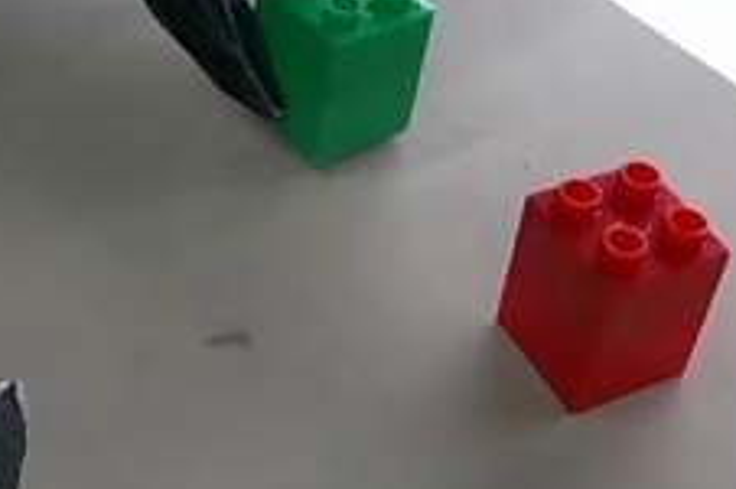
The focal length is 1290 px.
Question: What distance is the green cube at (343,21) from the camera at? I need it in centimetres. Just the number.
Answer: 29.3

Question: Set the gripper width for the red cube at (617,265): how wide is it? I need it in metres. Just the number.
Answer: 0.046

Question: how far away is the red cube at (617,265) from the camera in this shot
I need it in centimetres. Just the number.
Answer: 24.4

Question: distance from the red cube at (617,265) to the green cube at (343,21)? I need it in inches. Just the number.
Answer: 3.6

